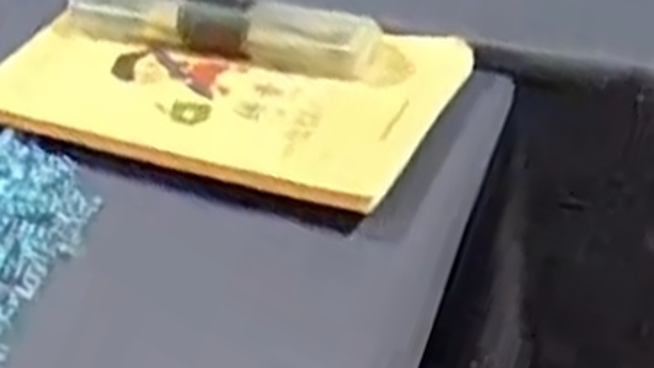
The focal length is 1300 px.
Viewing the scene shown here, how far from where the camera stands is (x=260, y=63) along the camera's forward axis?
2.087 feet

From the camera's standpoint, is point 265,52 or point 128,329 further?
point 265,52

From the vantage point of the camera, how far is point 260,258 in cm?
54.3

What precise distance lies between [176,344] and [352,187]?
9.8cm

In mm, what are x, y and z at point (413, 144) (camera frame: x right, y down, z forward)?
(37, -17, 570)

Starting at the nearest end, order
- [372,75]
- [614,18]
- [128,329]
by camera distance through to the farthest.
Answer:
[128,329] → [372,75] → [614,18]

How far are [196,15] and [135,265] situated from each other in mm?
155

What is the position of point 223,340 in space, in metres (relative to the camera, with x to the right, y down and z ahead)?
(-0.042, 0.063, 0.530)

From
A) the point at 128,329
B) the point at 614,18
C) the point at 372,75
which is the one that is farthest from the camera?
the point at 614,18

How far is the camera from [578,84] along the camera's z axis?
0.648m

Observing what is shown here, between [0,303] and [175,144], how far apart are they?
118 mm

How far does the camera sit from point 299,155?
1.858ft

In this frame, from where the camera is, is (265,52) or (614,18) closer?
(265,52)

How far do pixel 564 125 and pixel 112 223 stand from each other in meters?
0.252

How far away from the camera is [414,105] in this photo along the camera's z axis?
0.601m

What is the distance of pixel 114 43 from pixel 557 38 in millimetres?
488

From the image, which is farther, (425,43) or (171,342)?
(425,43)

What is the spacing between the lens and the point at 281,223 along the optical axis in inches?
21.57

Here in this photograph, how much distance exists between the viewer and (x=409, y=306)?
54.4cm

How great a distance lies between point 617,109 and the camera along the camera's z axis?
648 millimetres

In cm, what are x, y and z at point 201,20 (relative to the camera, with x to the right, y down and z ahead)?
(-6.2, -8.1, 63.8)

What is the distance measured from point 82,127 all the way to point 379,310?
16.8 centimetres

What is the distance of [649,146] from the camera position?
66.1cm
